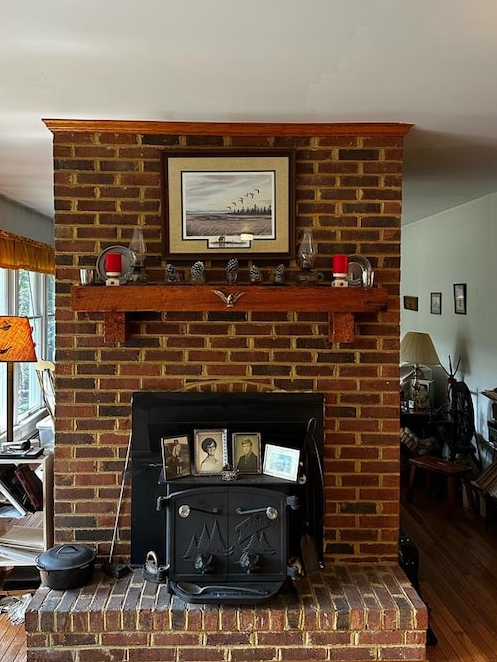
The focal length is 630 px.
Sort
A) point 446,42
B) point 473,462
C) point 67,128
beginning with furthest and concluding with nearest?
point 473,462
point 67,128
point 446,42

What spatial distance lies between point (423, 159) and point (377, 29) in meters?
1.96

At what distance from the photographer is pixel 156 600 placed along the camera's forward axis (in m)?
2.77

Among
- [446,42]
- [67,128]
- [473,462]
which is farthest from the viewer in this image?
[473,462]

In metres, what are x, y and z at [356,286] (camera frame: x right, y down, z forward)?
(0.50, -0.21, 2.92)

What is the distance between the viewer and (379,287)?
9.76 ft

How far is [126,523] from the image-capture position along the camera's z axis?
306 cm

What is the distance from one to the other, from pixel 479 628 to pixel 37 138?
10.4 ft

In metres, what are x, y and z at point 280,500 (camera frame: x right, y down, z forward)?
(0.14, 0.74, 2.82)

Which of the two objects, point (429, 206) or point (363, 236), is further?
point (429, 206)

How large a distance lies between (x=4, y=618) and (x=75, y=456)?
2.78ft

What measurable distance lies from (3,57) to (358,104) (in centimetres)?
138

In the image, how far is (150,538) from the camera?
10.0 feet

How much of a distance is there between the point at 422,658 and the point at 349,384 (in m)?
1.18

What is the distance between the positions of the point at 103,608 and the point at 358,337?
5.37ft

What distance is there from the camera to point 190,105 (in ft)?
8.44

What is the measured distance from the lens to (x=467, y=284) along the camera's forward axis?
539 cm

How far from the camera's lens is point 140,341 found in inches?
118

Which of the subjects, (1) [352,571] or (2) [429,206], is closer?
(1) [352,571]

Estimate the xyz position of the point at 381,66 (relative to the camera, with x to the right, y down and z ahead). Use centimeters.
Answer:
(45, -90, 210)

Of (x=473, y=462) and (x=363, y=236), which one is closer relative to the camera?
(x=363, y=236)

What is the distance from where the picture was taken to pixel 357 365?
3045 mm

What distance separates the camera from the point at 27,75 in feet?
7.12
